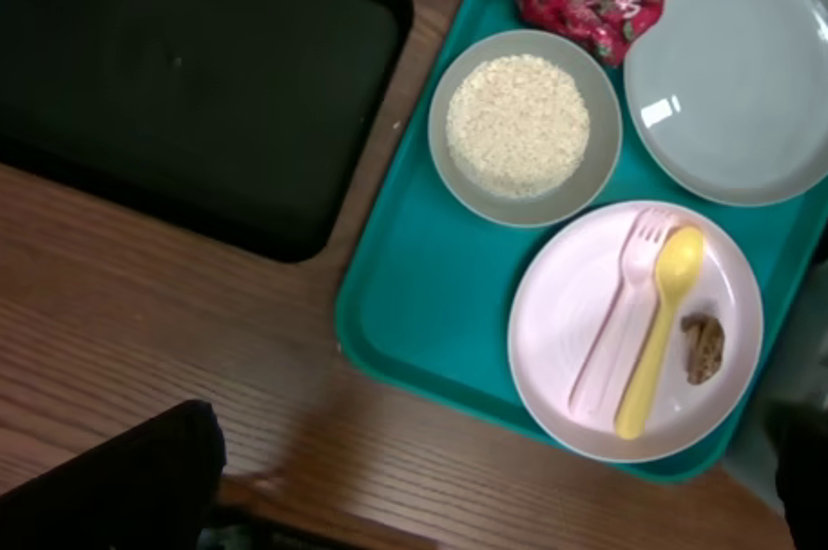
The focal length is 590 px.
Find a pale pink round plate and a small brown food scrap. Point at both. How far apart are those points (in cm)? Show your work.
Pale pink round plate: at (569, 279), depth ≈ 41.6 cm
Small brown food scrap: at (700, 324), depth ≈ 42.7 cm
Gap across the image ≈ 10.2 cm
Depth gap = 42.7 - 41.6 = 1.1 cm
Total distance = √(gap across the image² + depth gap²) = √(10.2² + 1.1²) = 10.3 cm
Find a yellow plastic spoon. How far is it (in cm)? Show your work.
Location: (683, 252)
Edges: (621, 437), (691, 226)
Span in the image = √((691 - 621)² + (437 - 226)²) = 222 px
Physical span ≈ 16.1 cm
Depth = focal length · physical span / span in the image = 590 · 16.1 / 222 = 42.8 cm
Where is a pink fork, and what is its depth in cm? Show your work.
Location: (606, 369)
Edges: (589, 418), (663, 212)
Span in the image = √((663 - 589)² + (418 - 212)²) = 219 px
Physical span ≈ 15.8 cm
Depth = focal length · physical span / span in the image = 590 · 15.8 / 219 = 42.6 cm
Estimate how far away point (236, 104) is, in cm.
37.9
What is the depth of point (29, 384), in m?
0.375
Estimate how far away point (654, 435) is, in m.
0.431
